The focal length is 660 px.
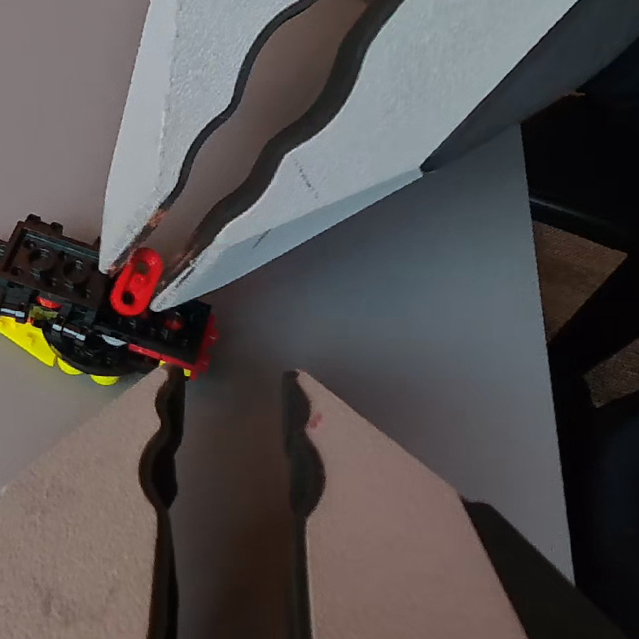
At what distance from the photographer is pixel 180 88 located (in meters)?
0.130

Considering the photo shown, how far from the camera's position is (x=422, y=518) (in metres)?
0.090

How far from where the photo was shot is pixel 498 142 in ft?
0.905

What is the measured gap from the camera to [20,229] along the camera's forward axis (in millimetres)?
147

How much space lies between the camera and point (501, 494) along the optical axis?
19.3cm
